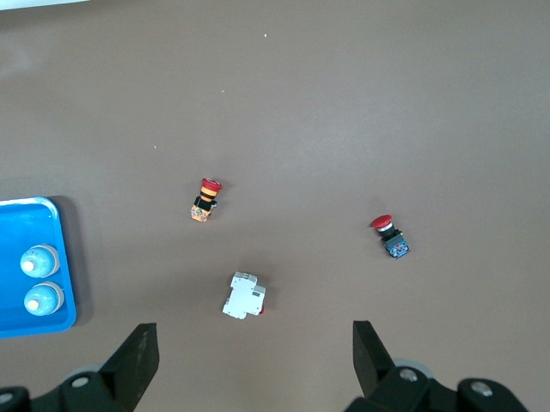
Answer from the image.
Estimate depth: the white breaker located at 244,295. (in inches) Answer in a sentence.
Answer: The camera sees the white breaker located at 244,295 at a depth of 24.4in.
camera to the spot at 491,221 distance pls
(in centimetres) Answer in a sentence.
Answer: The spot at 491,221 is at a depth of 63.0cm.
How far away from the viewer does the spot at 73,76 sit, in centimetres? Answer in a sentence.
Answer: The depth of the spot at 73,76 is 62.2cm.
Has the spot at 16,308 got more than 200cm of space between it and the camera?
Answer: no
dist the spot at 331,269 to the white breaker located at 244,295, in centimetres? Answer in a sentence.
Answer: As the crow flies, the spot at 331,269 to the white breaker located at 244,295 is 17.4cm.
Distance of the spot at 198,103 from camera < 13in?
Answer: no
